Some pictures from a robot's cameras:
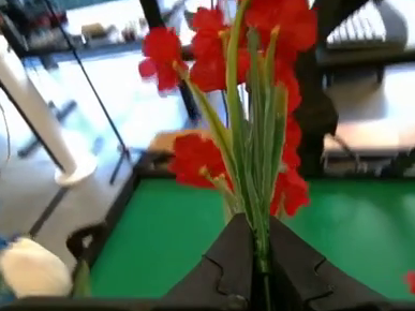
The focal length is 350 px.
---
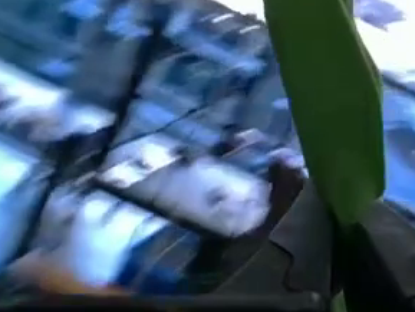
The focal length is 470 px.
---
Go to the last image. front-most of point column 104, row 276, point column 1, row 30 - point column 104, row 276
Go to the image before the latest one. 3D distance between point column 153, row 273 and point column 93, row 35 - 1.91 meters
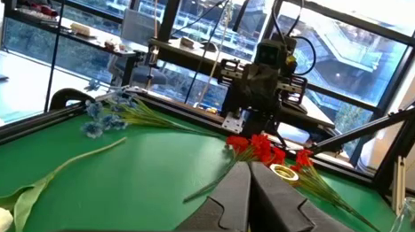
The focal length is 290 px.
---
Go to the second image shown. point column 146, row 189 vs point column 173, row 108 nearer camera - point column 146, row 189
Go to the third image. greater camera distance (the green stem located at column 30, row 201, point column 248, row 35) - point column 248, row 35
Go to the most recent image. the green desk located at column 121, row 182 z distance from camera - 0.46 meters
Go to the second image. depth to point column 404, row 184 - 3.30 meters
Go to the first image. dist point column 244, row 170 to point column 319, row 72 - 0.45 meters
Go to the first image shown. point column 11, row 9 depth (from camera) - 2.38 meters
